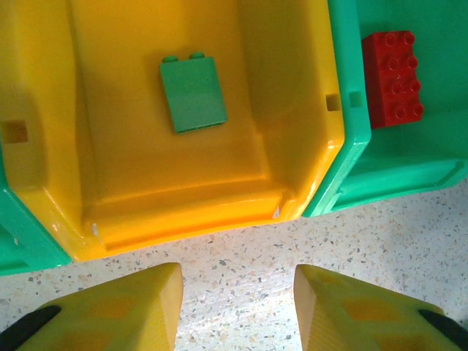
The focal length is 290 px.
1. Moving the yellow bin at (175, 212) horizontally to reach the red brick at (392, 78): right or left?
right
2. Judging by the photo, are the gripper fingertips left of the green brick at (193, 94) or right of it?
right
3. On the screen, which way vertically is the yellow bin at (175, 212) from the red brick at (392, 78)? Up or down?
down
